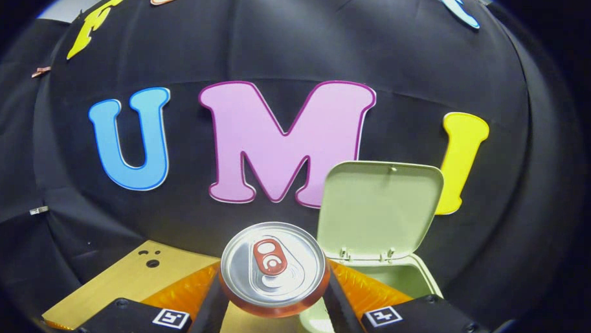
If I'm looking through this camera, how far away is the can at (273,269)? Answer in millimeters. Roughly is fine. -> ~88 millimeters
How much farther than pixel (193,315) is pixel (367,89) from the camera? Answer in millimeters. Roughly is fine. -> ~299 millimeters
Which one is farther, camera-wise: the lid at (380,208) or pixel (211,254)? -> Pixel (211,254)
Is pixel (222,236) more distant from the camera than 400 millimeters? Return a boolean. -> True
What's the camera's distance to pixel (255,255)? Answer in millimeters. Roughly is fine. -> ~93 millimeters
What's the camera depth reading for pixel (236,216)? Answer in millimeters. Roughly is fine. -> ~494 millimeters
